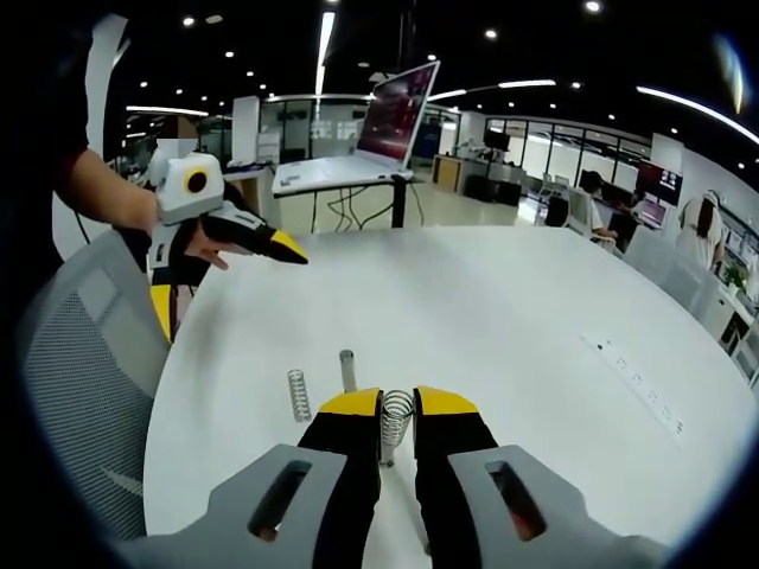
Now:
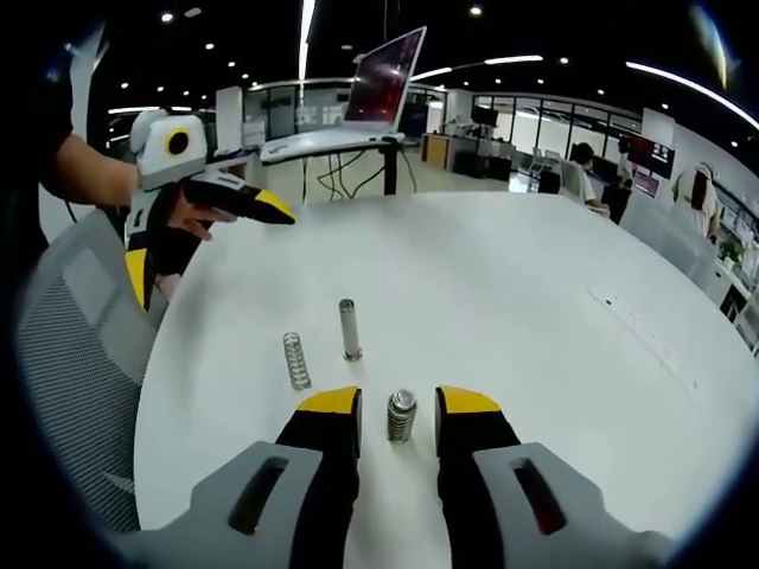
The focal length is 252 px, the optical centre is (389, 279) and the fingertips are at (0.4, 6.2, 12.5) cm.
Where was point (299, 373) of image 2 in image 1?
[302, 407]
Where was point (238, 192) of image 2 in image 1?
[255, 231]
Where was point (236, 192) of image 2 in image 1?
[253, 231]
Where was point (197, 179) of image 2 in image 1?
[215, 215]
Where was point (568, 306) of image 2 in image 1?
[558, 352]
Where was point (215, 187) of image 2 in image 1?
[232, 224]
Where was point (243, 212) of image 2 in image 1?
[259, 250]
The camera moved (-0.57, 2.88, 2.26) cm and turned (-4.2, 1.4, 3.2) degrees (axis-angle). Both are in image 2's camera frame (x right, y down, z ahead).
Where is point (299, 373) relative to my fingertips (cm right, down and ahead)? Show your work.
Match in image 1: (302, 407)
Lens distortion: too large to triangulate
Estimated depth ≈ 18.2 cm
Right of the camera ≈ -7.2 cm
Down from the camera ≈ 7.5 cm
Offset = (right, down, depth) − fingertips = (-7.2, 7.5, 18.2) − (0.4, 6.2, 12.5) = (-7.6, 1.3, 5.7) cm
Would the fingertips close on that exact spot? no
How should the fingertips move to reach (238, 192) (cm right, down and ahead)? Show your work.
Match in image 1: (255, 231)
Lens distortion: too large to triangulate
Estimated depth ≈ 20.5 cm
Right of the camera ≈ -14.9 cm
Down from the camera ≈ -8.6 cm
Offset = (right, down, depth) − fingertips = (-14.9, -8.6, 20.5) − (0.4, 6.2, 12.5) = (-15.3, -14.8, 8.0) cm
Would the fingertips close on that exact spot? no
